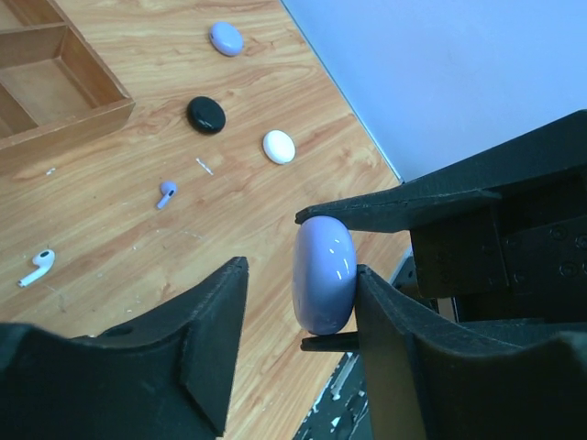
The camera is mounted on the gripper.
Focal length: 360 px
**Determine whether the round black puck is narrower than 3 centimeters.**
No

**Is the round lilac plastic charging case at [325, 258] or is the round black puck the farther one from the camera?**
The round black puck

